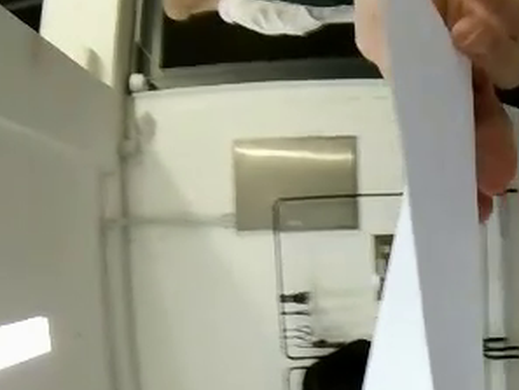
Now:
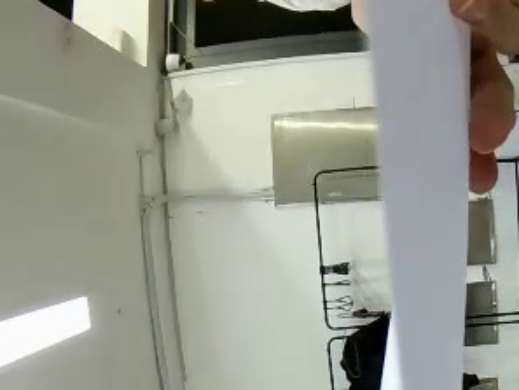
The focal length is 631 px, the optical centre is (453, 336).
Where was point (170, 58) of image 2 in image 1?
[134, 78]
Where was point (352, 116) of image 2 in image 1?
[314, 144]
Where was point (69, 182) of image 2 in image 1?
[31, 201]
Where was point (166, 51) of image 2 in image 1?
[131, 71]
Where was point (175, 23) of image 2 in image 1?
[141, 43]
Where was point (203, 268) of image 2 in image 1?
[162, 294]
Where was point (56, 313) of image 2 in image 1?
[17, 332]
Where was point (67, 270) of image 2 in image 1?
[27, 290]
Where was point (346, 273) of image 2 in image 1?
[305, 303]
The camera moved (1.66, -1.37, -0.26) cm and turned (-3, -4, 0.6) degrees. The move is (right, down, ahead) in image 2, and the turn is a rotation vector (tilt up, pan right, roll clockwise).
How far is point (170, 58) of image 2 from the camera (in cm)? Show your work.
Same point in image 1: (134, 78)
Lens distortion: too large to triangulate
Estimated depth ≈ 382.4 cm
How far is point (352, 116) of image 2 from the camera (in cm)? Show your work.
Same point in image 1: (314, 144)
Lens distortion: too large to triangulate
Estimated depth ≈ 396.4 cm
